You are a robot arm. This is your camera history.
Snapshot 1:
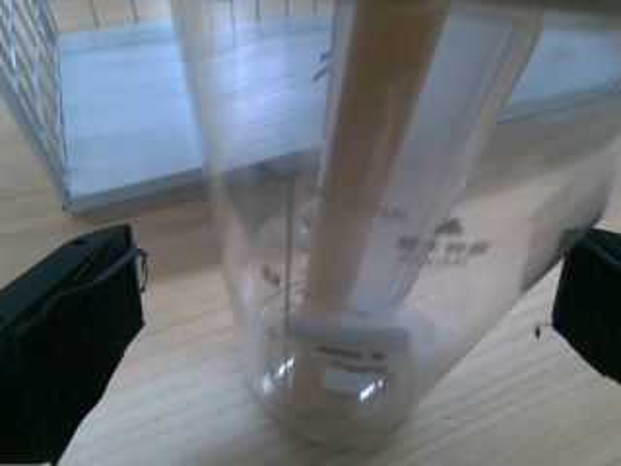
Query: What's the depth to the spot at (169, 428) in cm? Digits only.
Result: 14.9
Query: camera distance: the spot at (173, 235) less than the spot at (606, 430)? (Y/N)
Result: N
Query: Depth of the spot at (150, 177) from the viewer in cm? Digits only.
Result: 20.6
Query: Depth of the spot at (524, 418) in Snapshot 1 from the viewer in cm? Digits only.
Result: 15.9
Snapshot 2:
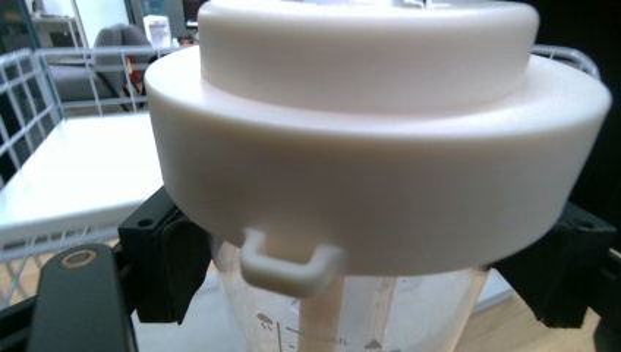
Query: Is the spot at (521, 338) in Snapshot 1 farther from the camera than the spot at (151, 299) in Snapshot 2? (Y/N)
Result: Y
